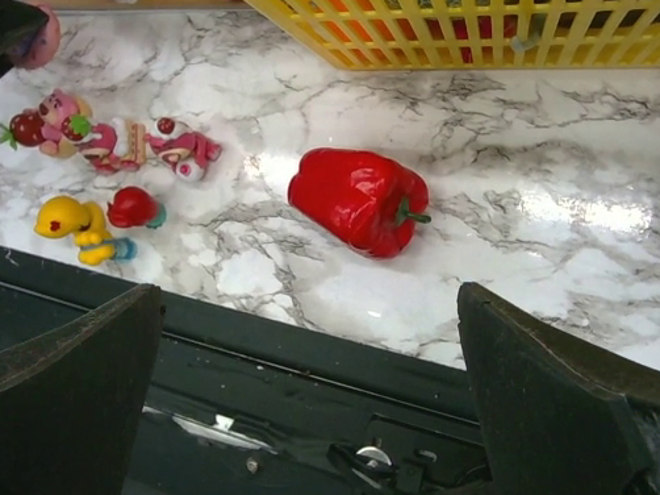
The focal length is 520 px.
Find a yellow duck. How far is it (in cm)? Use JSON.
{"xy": [63, 216], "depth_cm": 43.2}
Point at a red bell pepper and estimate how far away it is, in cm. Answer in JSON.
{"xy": [360, 195], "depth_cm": 33.2}
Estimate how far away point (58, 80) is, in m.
0.512
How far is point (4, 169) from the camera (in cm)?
52.3
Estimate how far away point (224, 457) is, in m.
0.415
